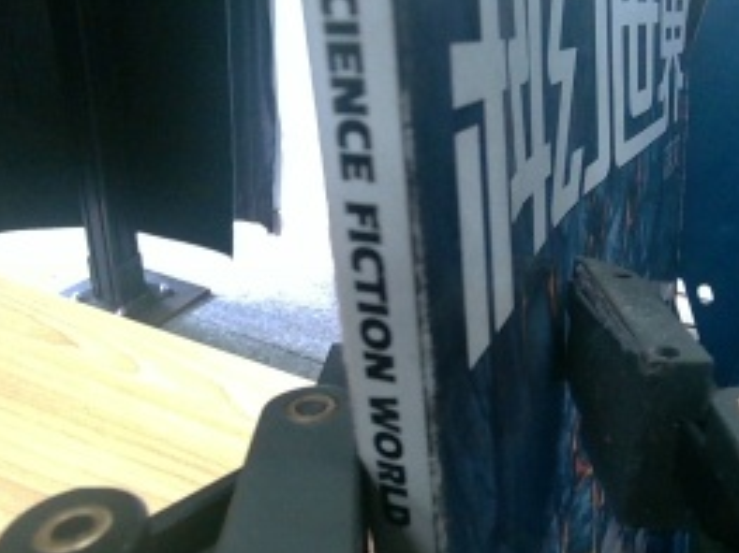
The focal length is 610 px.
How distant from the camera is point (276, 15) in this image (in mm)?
1695

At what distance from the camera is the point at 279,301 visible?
163.0 centimetres

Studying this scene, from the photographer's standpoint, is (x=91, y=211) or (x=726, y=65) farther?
(x=91, y=211)

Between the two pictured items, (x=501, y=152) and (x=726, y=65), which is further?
(x=726, y=65)

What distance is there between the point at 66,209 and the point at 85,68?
337mm

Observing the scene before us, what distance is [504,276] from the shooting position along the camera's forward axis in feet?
0.22

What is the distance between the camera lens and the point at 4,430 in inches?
13.53

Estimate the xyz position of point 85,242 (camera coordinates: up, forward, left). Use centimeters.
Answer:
(8.2, 158.3, 68.2)

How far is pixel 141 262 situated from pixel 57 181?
0.877 ft

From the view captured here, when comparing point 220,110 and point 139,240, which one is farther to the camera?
point 139,240

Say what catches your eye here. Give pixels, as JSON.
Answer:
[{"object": "magazine", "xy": [529, 150]}]

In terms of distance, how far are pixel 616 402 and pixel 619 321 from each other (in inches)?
0.42

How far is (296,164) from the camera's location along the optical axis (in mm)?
1886

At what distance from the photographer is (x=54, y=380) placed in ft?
1.25

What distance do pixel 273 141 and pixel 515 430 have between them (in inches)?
72.79

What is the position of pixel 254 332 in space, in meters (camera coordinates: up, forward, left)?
(-0.133, 1.497, 0.266)

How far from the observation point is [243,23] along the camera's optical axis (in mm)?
1632

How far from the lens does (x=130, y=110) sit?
1414mm
